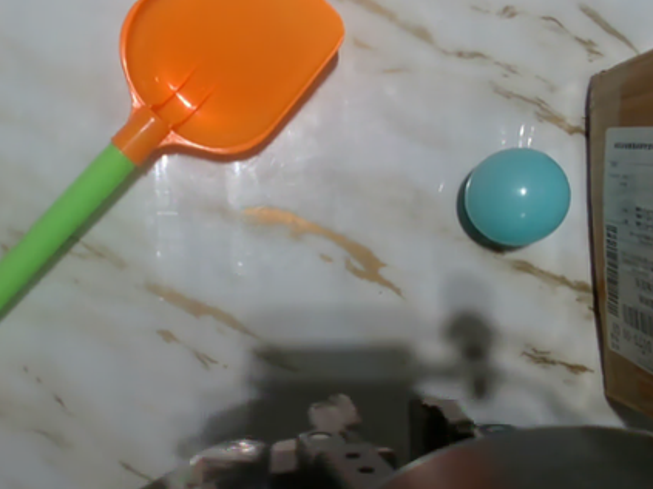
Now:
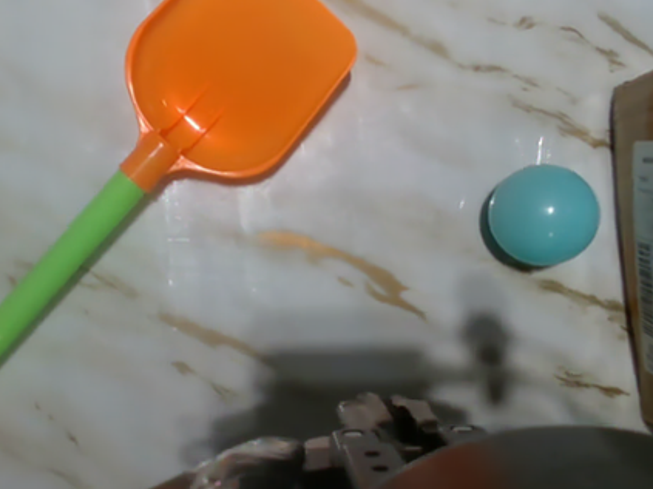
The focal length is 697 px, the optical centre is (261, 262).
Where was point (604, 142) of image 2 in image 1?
[579, 129]
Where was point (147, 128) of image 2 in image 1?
[139, 103]
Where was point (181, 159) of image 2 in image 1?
[171, 134]
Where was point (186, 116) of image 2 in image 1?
[177, 93]
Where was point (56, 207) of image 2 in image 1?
[49, 177]
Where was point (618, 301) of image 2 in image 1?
[586, 282]
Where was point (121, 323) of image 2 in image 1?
[109, 291]
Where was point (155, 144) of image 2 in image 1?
[146, 119]
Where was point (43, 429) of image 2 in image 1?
[32, 392]
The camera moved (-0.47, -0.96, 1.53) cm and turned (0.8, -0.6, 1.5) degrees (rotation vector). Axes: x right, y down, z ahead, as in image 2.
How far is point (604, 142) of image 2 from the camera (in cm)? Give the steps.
Match in image 1: (579, 129)
Lens distortion: small
Corrected for the turn = (579, 129) rotated by (-0.8, 0.6, -1.5) degrees = (584, 130)
Parallax in x = 584 - 604 = -20 px
Pixels from centre = 584 - 261 = 323 px
Depth = (focal length * move right - pixels from centre * move ahead) / parallax = (697 * (-0.47) - 323 * 1.53) / (-20) = (-327.59 - 494.19) / (-20) = -821.78 / (-20) = 41.1 cm
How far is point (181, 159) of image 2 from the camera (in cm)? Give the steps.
Match in image 1: (171, 134)
Lens distortion: small
Corrected for the turn = (171, 134) rotated by (-0.8, 0.6, -1.5) degrees = (175, 146)
Parallax in y = 146 - 159 = -13 px
Pixels from centre = 146 - 262 = -116 px
Depth = (focal length * move down - pixels from centre * move ahead) / parallax = (697 * (-0.96) - (-116) * 1.53) / (-13) = (-669.12 - (-177.48)) / (-13) = -491.64 / (-13) = 37.8 cm
